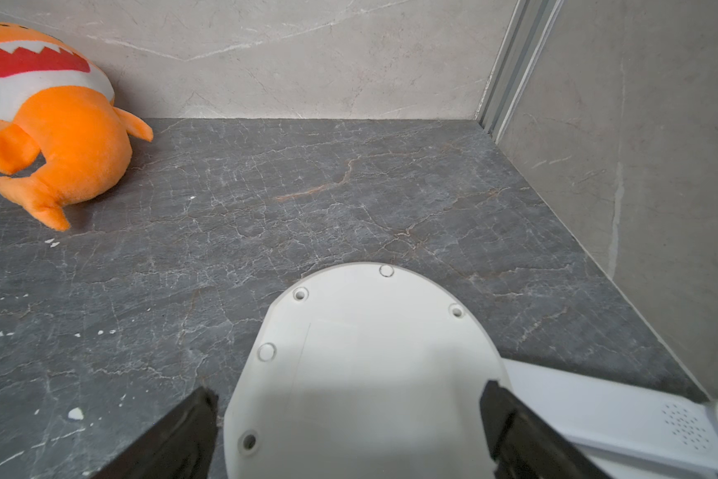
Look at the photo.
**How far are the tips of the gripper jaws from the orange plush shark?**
Approximately 35.1 cm

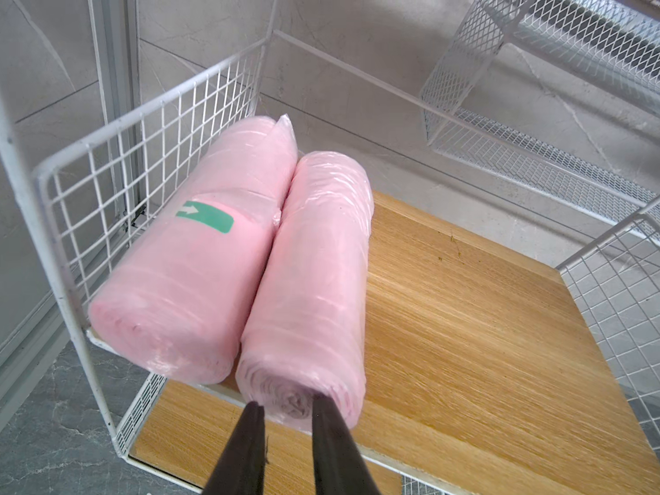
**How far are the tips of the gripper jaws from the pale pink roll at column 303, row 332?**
Approximately 2.8 cm

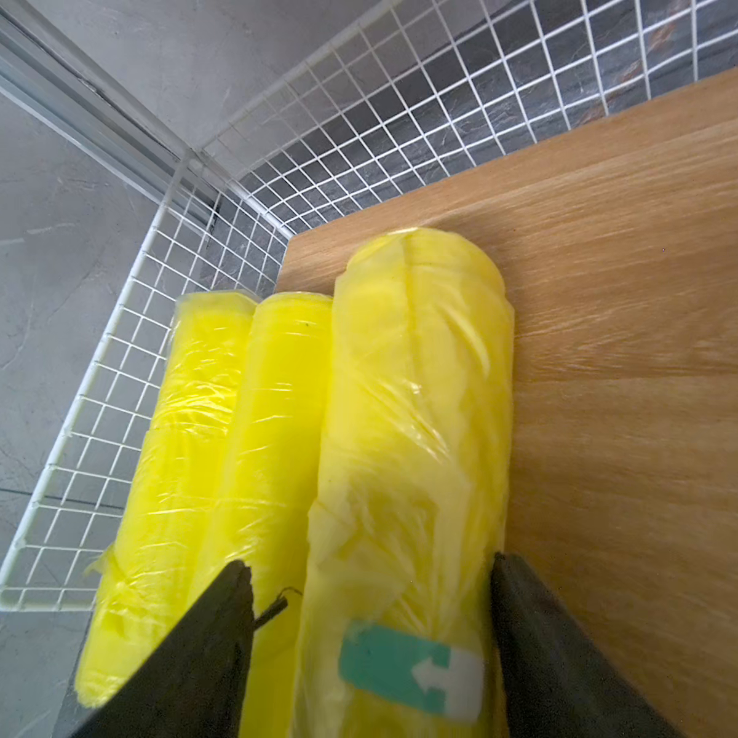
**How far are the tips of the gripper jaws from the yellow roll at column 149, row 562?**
Approximately 8.2 cm

